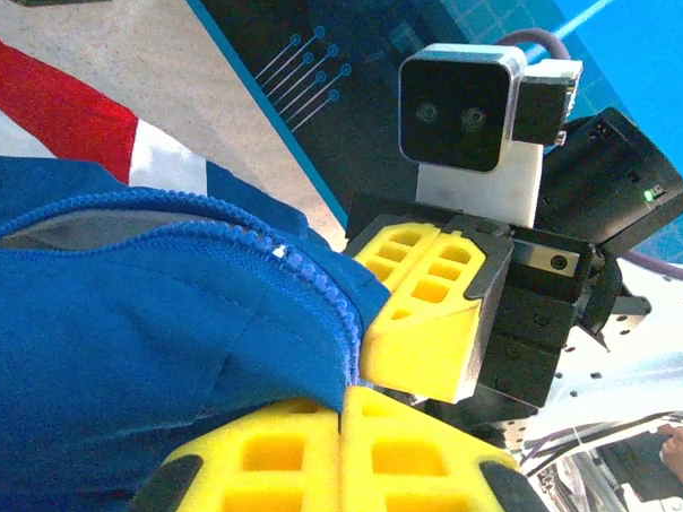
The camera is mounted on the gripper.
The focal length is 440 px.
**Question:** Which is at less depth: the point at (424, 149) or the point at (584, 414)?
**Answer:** The point at (424, 149).

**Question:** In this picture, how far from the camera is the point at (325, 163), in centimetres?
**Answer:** 74.1 cm.

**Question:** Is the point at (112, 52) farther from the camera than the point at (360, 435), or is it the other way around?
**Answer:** The point at (112, 52).

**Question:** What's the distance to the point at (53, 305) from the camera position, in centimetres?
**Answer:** 7.4 cm.

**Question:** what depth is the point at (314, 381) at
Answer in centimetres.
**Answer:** 7.6 cm.

